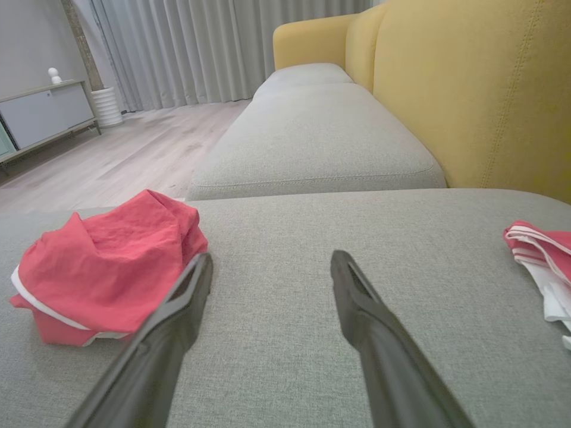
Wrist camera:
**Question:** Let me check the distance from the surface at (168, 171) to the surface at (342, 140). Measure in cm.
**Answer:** Approximately 128.4 centimeters.

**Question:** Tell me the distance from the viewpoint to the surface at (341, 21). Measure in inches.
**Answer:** Approximately 94.9 inches.

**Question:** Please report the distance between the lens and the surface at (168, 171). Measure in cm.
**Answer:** Approximately 168.6 centimeters.

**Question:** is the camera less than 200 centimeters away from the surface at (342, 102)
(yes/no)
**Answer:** Yes.

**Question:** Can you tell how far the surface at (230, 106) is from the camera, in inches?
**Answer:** Approximately 124.4 inches.

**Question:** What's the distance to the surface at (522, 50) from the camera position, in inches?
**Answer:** Approximately 17.9 inches.

